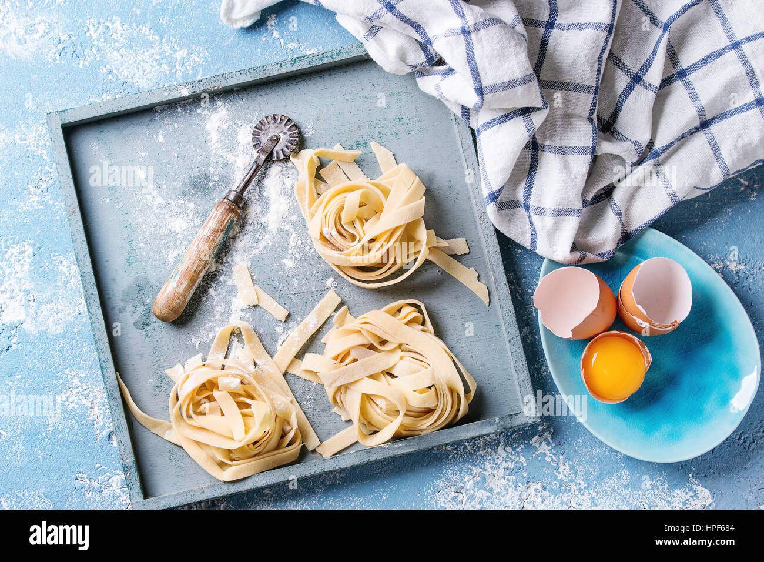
Taking depth into account, the pasta cutter wheel at (x=223, y=217) and the egg yolk at (x=613, y=368) are 26 cm apart.
Measured from the camera, the pasta cutter wheel at (x=223, y=217) is 43 cm away.
The camera's distance to the spot at (x=380, y=251) comes out to 42 cm.
